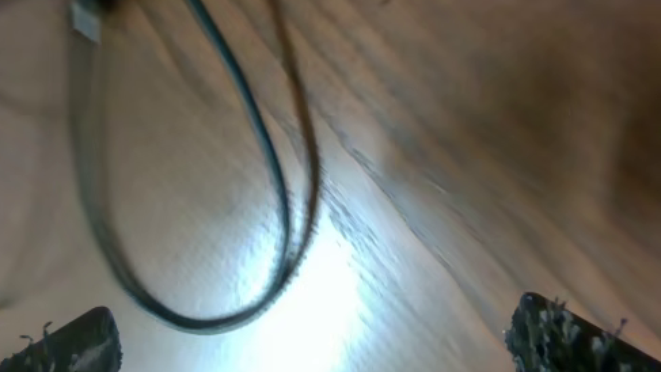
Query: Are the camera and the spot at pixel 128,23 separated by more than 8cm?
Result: Yep
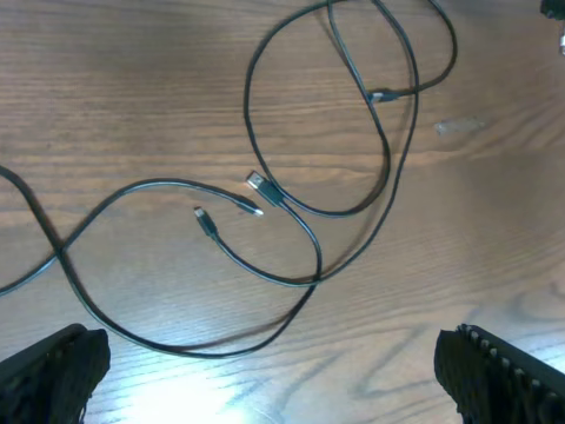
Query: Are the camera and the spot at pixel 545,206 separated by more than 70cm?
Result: Nope
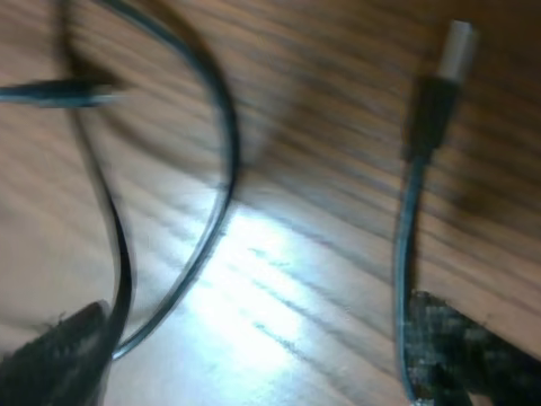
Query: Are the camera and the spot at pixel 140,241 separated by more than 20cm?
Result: Nope
